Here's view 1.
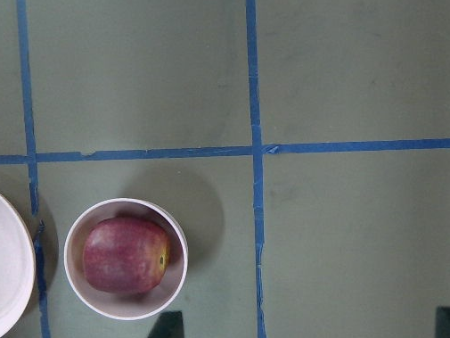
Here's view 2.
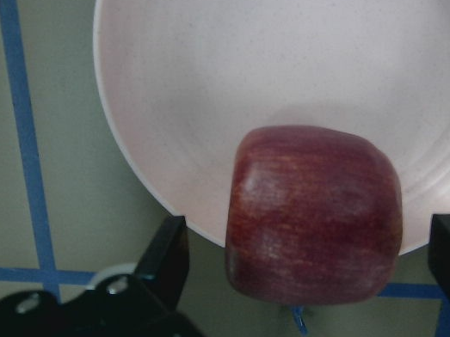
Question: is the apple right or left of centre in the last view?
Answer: right

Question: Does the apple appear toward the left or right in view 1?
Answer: left

